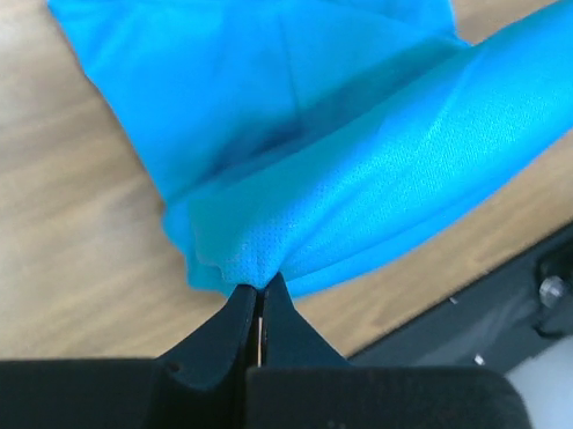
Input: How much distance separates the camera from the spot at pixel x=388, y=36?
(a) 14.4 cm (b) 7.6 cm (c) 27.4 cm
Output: c
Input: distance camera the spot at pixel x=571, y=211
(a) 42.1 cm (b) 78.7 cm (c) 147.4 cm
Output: a
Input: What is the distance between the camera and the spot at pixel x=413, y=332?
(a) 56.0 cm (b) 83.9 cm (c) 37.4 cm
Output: c
